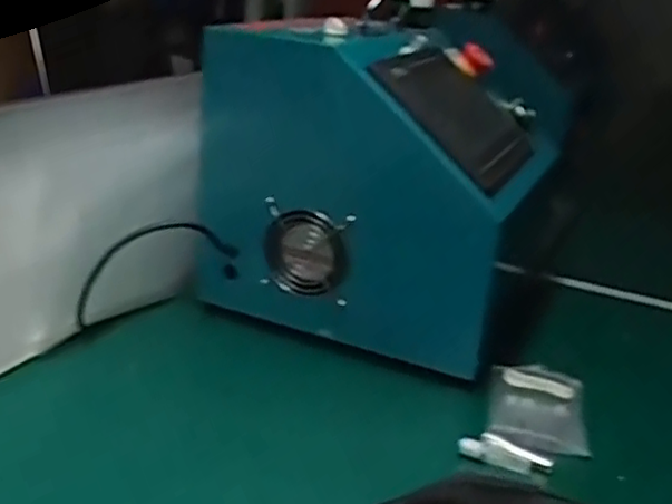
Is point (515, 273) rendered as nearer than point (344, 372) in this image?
No

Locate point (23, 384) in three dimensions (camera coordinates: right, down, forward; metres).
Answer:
(-0.264, 0.112, 0.642)

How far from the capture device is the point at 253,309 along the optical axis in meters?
0.746

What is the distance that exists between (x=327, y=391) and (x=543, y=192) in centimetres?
38.2

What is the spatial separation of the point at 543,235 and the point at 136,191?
50.5 cm

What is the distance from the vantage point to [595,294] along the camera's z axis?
92.4 centimetres

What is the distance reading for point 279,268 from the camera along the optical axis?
28.07 inches

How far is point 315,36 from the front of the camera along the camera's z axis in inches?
27.72

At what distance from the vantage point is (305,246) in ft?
2.290

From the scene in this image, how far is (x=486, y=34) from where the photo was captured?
4.002 ft

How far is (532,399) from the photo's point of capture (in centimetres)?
64.8

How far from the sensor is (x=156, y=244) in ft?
2.339

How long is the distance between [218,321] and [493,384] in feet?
0.891

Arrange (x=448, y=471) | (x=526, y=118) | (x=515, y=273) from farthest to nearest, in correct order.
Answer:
(x=515, y=273) > (x=526, y=118) > (x=448, y=471)

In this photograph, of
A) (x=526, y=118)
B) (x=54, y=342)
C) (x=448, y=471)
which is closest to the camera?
(x=448, y=471)

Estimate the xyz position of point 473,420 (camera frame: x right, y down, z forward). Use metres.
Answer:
(0.115, 0.141, 0.636)

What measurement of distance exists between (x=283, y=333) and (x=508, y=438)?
0.245 metres

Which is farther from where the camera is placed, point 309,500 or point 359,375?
point 359,375

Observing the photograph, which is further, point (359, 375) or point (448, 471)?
point (359, 375)

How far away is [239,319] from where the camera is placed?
0.756 m

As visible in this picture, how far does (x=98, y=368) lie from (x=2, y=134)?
221 mm

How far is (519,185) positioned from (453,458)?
26.7 cm

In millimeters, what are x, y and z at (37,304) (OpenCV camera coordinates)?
(-250, 44, 635)
